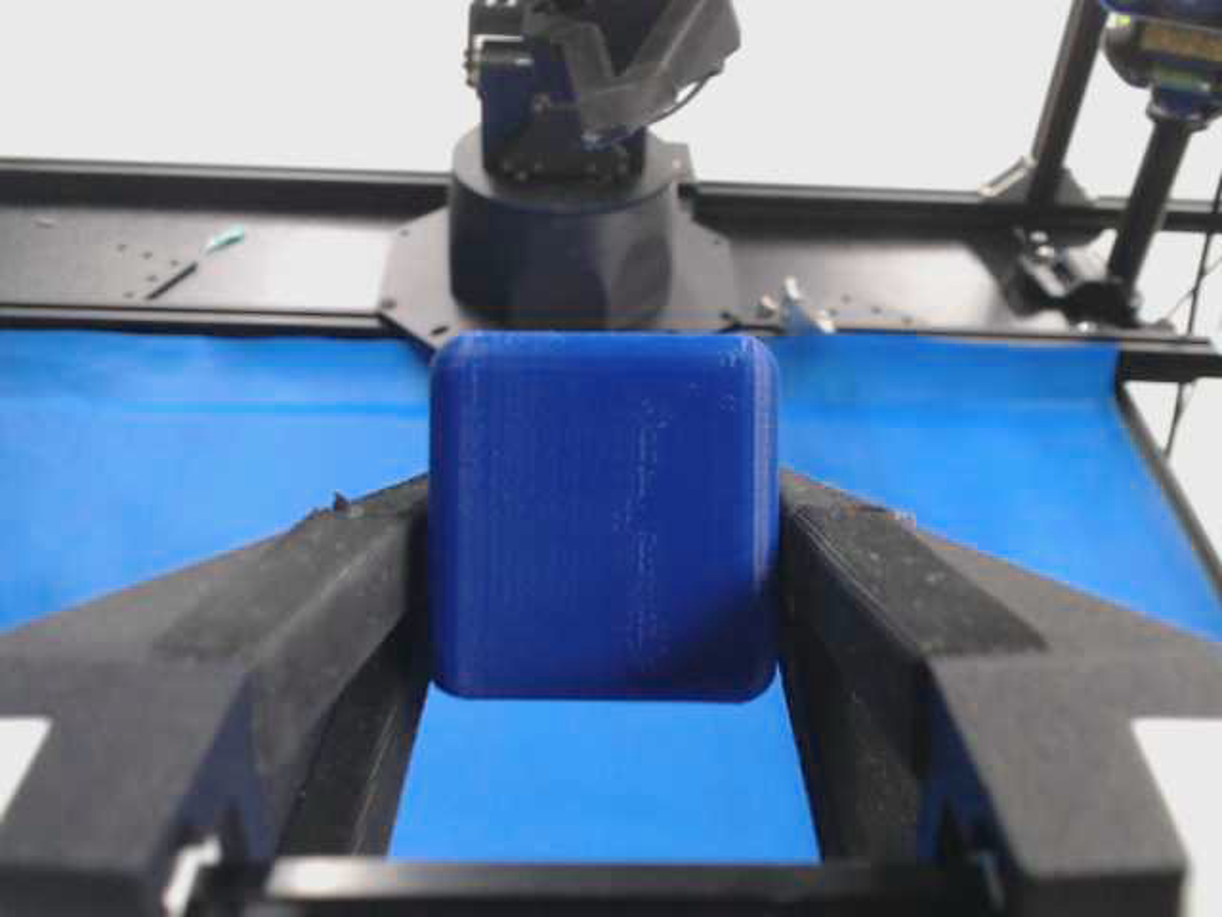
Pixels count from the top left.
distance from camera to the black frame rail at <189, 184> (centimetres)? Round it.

78

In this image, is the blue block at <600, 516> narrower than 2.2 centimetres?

nope

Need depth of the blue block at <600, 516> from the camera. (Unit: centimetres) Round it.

14

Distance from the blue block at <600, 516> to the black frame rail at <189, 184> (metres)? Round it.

0.72

